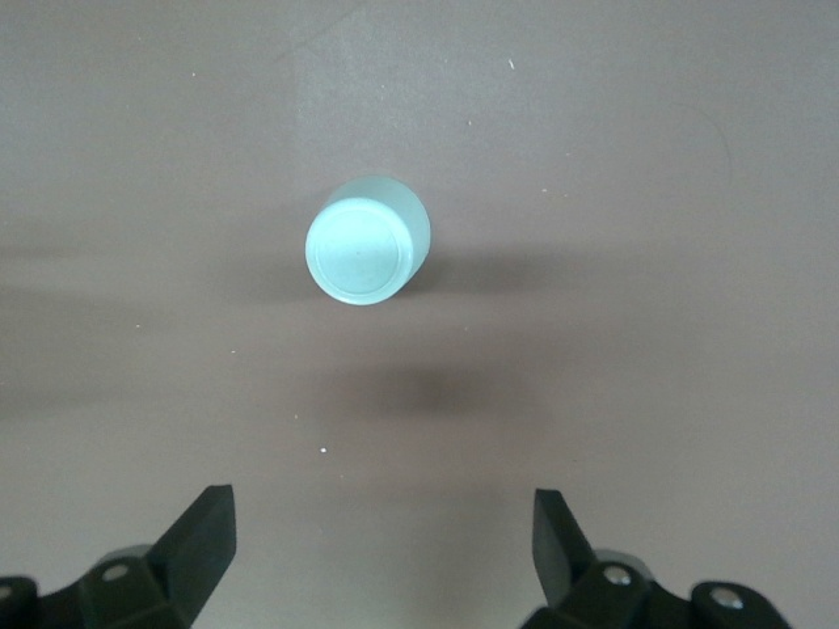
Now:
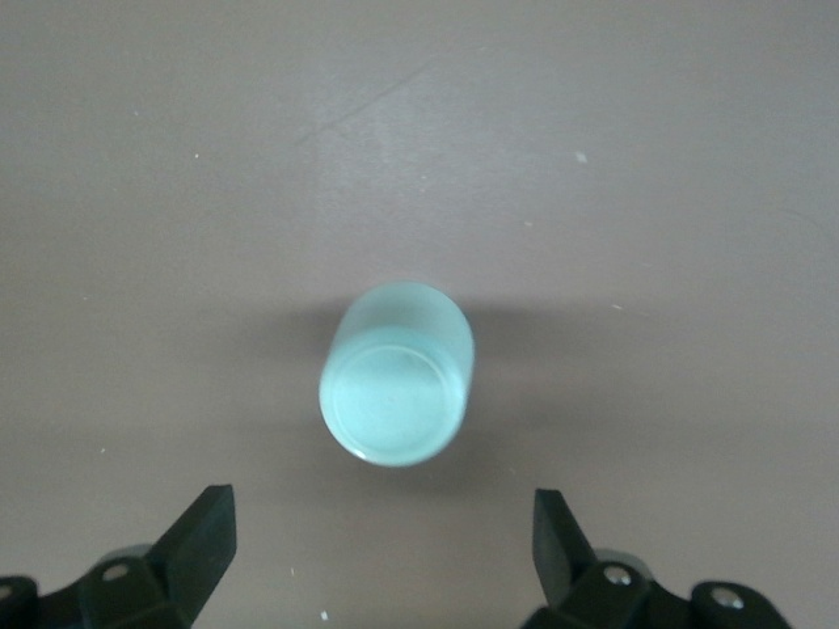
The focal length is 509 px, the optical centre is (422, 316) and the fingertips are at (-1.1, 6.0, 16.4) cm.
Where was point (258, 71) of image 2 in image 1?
out of view
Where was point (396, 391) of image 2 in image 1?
[362, 247]
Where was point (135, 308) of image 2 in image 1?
[152, 207]
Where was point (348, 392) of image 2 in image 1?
[326, 249]
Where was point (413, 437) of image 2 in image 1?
[377, 282]
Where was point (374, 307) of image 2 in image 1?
[347, 188]
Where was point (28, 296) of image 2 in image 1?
[62, 200]
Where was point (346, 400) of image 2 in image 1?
[325, 254]
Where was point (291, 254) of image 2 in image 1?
[278, 156]
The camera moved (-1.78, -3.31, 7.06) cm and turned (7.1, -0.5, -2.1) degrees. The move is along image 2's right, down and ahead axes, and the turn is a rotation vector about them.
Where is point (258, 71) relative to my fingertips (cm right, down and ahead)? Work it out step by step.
In image 1: out of view, so can't triangulate
Depth ≈ 25.5 cm
Right of the camera ≈ -8.3 cm
Down from the camera ≈ -12.4 cm
From the fingertips = (right, down, depth) − fingertips = (-8.3, -12.4, 25.5) − (-1.1, 6.0, 16.4) = (-7.2, -18.4, 9.1) cm
Between the fingers? no
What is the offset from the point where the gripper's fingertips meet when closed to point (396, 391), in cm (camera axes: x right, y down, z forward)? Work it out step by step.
In image 1: (362, 247)
Lens distortion: small
With the camera's turn undone = (362, 247) rotated by (-7.1, 0.5, 2.1) degrees = (368, 308)
Parallax in y = 308 − 391 = -83 px
Pixels from centre = 308 − 316 = -8 px
Depth = (focal length × move down − pixels from centre × move ahead) ÷ parallax = (509 × (-3.31) − (-8) × 7.06) ÷ (-83) = (-1684.79 − (-56.48)) ÷ (-83) = -1628.31 ÷ (-83) = 19.6 cm
Right of the camera = (x − centre x) × depth ÷ focal length = (396 − 422) × 19.6 ÷ 509 = -1.0 cm
Down from the camera = (y − centre y) × depth ÷ focal length = (391 − 316) × 19.6 ÷ 509 = 2.9 cm
From the fingertips = (right, down, depth) − fingertips = (-1.0, 2.9, 19.6) − (-1.1, 6.0, 16.4) = (0.1, -3.1, 3.2) cm
Between the fingers? no
